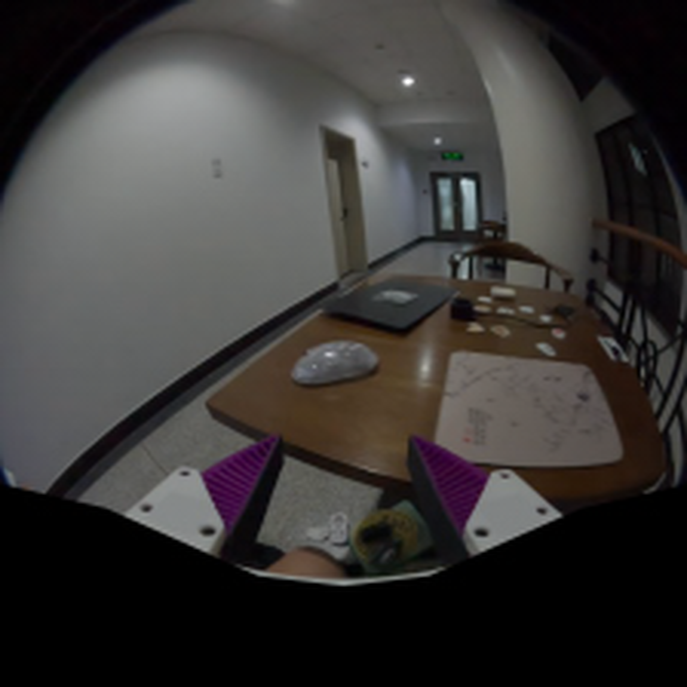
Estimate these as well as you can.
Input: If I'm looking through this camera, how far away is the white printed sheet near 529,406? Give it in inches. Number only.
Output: 9.9
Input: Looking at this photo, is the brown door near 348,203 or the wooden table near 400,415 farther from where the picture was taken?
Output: brown door
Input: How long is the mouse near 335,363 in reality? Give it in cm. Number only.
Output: 11.6
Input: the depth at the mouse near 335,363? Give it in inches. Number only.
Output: 14.3
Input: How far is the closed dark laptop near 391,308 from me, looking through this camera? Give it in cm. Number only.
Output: 54.3
